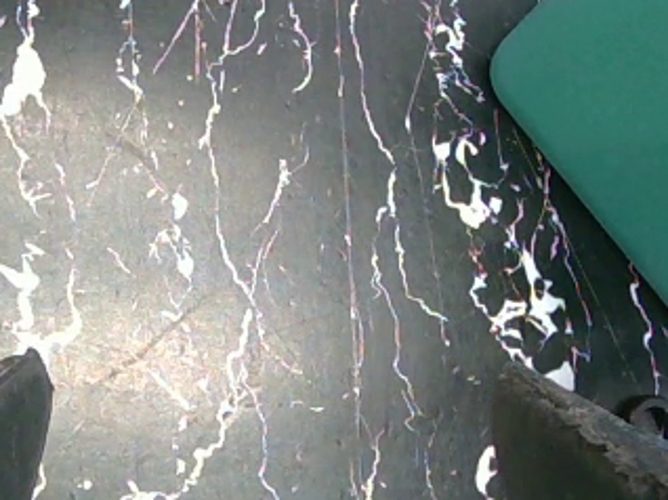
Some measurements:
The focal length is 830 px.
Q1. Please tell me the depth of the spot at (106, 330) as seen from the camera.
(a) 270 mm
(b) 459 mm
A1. a

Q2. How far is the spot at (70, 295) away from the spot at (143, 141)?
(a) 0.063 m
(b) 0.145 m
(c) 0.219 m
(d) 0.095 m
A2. a

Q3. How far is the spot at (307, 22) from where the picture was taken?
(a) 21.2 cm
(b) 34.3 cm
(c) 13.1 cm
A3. b

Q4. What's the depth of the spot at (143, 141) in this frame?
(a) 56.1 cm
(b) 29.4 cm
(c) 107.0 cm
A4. b

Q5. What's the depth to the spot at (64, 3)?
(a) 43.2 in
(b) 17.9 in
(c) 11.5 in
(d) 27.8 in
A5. c

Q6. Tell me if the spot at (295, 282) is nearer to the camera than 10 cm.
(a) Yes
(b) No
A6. b

